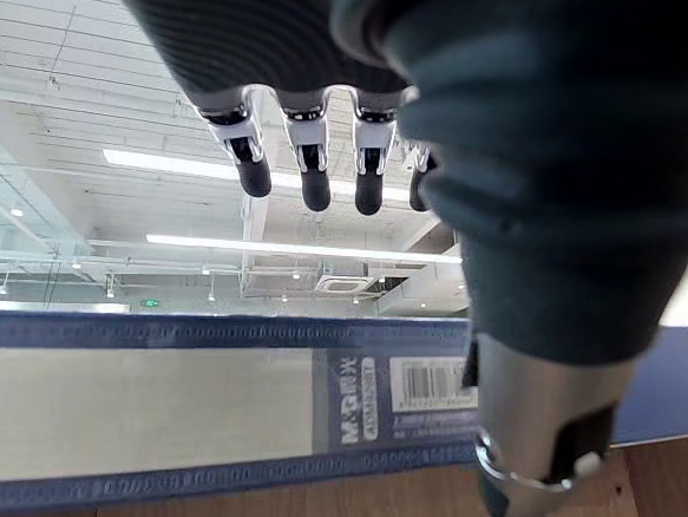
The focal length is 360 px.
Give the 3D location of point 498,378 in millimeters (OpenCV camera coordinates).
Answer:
(30, 23, 67)

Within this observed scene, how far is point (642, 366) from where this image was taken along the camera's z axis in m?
0.124

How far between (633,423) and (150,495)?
144 mm

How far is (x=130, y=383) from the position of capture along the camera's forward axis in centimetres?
8.3

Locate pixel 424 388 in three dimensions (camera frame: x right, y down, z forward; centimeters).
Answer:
(2.3, 3.7, 10.0)

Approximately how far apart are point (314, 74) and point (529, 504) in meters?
0.103

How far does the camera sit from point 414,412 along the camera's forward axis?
3.81 inches

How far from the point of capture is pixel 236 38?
0.229ft

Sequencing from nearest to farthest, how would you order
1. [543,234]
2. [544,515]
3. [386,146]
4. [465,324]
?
[543,234], [544,515], [465,324], [386,146]

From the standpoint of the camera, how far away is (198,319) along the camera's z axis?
9.2 cm

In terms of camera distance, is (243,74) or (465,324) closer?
(243,74)

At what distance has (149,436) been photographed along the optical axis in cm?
8.0

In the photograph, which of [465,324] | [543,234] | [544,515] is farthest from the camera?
[465,324]

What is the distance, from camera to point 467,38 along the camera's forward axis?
2.05 inches

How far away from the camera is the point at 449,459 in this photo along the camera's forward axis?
95 millimetres

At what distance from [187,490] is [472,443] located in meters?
0.074

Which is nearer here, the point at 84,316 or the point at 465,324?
the point at 84,316

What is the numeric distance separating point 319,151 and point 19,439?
0.132 metres

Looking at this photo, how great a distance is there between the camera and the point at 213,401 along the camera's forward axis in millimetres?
85

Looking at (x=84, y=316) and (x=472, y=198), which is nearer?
(x=472, y=198)

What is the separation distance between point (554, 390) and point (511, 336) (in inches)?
0.46

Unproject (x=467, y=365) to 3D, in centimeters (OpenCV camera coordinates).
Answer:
(2.8, 2.4, 7.8)
